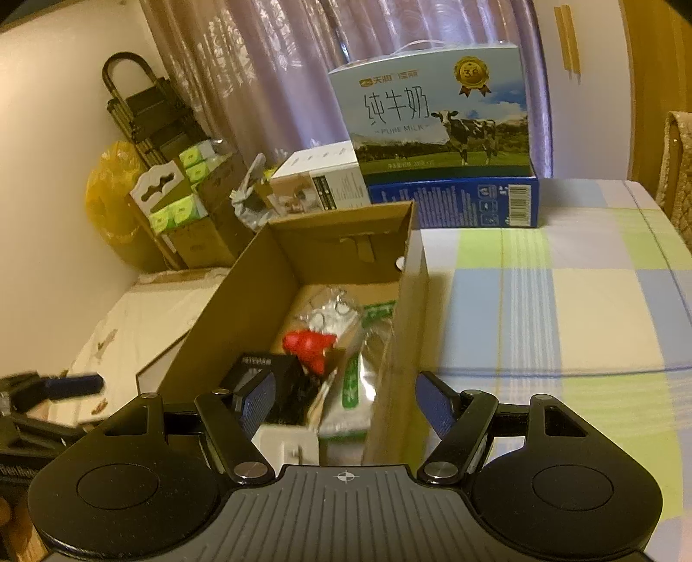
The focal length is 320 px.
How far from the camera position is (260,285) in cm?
42.2

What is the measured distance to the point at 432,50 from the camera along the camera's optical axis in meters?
0.320

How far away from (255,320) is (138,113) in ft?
4.876

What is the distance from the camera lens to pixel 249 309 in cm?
40.2

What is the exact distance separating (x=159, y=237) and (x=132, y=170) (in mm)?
345

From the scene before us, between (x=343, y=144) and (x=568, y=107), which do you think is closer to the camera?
(x=343, y=144)

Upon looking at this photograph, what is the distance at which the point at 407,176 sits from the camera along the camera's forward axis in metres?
0.473

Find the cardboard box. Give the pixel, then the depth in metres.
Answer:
(242,294), 0.392 metres

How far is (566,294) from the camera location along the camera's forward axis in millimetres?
349

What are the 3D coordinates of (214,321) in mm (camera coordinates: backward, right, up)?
(-345, -146, -27)

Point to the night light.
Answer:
[288,448]

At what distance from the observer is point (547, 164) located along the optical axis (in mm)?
1131

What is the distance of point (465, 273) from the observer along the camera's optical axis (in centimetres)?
43.3

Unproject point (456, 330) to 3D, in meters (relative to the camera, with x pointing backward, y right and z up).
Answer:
(-0.374, 0.136, -0.040)

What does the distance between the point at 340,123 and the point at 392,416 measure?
1418 mm

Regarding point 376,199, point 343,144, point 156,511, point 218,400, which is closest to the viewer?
point 156,511

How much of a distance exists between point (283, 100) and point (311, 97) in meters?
0.139

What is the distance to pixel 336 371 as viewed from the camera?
1.200ft

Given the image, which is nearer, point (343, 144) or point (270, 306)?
point (270, 306)
